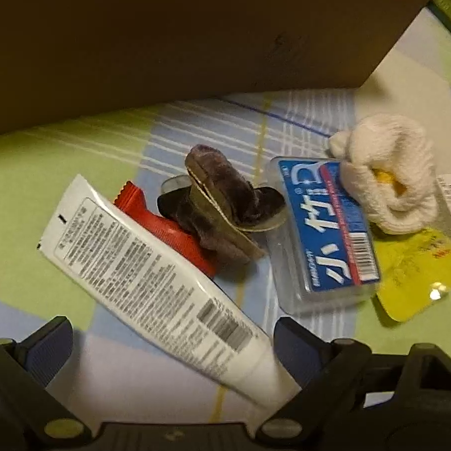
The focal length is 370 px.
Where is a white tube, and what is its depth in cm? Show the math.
Location: (145, 283)
Endpoints: (144, 337), (198, 269)
Apparent size = √((198 - 144)² + (337 - 269)²) = 87 px
Real size ≈ 4.1 cm
Distance from the camera = focal length · real size / apparent size = 370 · 4.1 / 87 = 17.4 cm
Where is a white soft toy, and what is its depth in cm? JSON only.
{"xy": [391, 144], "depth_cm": 17.7}
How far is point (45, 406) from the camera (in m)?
0.067
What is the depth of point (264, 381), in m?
0.153
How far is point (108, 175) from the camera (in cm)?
20.7
